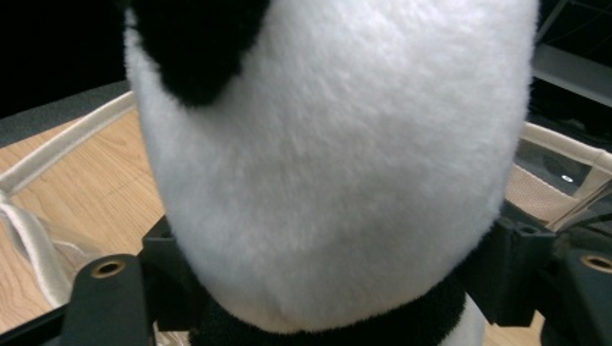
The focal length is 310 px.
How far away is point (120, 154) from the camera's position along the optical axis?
1.302ft

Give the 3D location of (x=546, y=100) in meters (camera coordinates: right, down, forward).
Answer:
(1.320, -0.398, 1.705)

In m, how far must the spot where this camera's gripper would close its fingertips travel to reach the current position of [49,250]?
0.114

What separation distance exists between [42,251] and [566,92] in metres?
2.152

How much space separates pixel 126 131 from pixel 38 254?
352 millimetres

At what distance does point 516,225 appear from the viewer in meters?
0.072

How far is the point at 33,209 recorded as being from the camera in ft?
1.095

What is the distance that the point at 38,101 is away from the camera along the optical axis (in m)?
0.970

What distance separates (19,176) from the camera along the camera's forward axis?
0.147m

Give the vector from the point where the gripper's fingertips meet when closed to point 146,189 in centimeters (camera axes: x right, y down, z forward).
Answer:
(-19.6, 1.3, 25.5)

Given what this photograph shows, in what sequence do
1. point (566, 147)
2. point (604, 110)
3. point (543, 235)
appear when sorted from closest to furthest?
point (543, 235)
point (566, 147)
point (604, 110)

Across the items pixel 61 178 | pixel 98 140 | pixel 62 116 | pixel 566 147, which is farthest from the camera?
pixel 62 116

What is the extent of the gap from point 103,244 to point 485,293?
0.351 m

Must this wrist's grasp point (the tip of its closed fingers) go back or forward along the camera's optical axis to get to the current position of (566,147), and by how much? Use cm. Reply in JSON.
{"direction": "forward", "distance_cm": 6.9}

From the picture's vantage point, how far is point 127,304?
55 mm

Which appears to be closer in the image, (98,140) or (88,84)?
(98,140)

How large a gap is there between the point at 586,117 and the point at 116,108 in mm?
2171

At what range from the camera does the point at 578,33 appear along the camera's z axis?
4.552ft

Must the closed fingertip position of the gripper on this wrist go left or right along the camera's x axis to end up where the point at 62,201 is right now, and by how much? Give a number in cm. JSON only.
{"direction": "left", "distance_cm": 27.7}

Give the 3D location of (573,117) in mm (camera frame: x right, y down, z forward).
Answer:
(1447, -298, 1679)

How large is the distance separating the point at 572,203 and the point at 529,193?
0.91 inches

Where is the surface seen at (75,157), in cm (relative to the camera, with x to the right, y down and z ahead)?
(-28.4, -1.8, 38.5)

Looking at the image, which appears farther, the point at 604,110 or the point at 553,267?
the point at 604,110

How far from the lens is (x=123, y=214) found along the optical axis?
343mm

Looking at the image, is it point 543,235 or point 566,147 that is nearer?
point 543,235

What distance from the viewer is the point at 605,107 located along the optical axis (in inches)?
60.68

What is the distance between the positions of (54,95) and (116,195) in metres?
0.903
